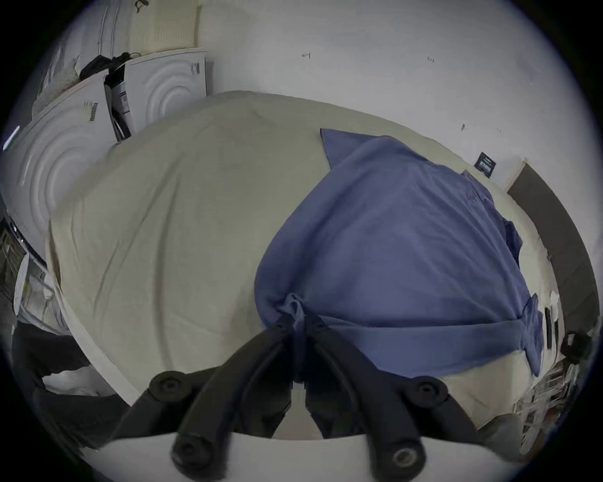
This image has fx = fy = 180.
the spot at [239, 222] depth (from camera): 18.5 centimeters
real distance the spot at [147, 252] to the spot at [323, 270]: 19.6 centimeters
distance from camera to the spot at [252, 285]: 15.0 centimeters
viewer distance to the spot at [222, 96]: 66.2 centimeters
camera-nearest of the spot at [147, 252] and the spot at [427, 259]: the spot at [147, 252]
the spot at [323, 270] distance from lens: 17.2 centimeters
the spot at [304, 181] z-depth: 23.7 centimeters
